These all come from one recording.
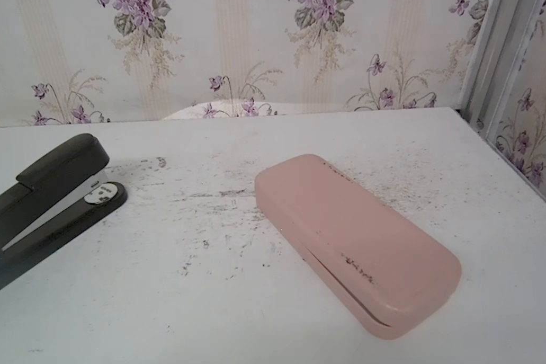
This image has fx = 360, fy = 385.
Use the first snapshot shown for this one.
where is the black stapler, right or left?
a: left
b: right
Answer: a: left
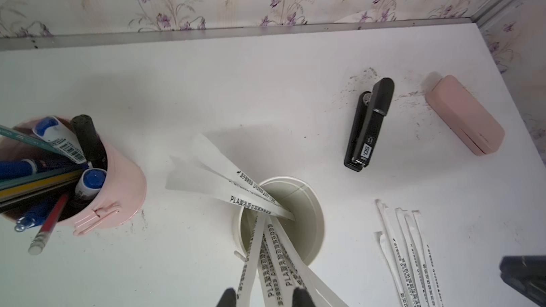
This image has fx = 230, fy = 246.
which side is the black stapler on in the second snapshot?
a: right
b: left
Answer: a: right
